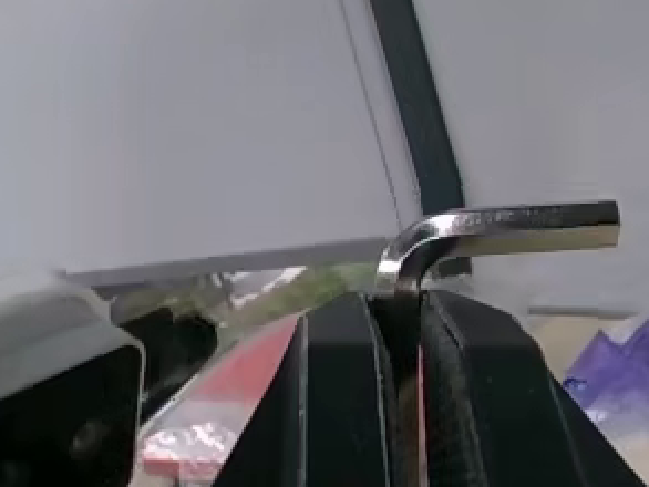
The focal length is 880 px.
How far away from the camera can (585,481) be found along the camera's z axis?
0.220 ft

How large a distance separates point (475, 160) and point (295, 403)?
82.2 cm

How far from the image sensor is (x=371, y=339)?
81 millimetres

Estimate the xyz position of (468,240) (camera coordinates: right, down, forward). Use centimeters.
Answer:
(1.6, 0.0, 9.7)

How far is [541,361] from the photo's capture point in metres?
0.08

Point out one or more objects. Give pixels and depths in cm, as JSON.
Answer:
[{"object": "loose hex key", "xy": [495, 233], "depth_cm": 9.7}]

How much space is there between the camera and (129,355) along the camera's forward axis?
16.1 cm

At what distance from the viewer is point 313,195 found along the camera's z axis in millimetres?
1014

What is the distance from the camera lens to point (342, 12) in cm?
91.2

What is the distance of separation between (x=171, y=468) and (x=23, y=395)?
1.389 ft

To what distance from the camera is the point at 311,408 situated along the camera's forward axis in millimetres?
71

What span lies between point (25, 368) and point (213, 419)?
0.46 m

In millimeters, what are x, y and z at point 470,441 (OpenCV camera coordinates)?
(12, 16, 70)

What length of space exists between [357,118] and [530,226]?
86.1cm

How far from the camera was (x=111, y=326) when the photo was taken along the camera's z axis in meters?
0.16
